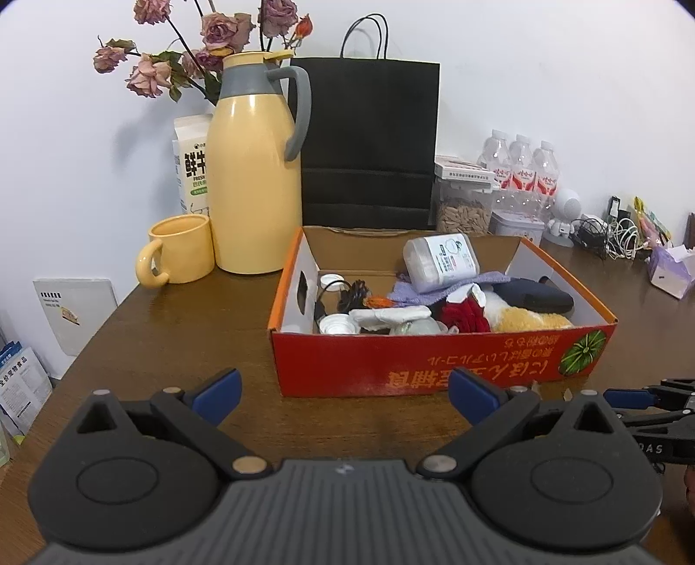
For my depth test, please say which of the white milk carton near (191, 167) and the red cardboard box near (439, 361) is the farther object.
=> The white milk carton.
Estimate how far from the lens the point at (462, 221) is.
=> Roughly 0.543 m.
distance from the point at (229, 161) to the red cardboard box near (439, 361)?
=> Roughly 0.337 m.
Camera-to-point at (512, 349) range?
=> Roughly 0.236 m.
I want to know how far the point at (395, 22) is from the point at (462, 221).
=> Roughly 0.421 m.
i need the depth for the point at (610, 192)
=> Roughly 0.621 m.
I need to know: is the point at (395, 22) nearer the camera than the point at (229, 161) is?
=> No.
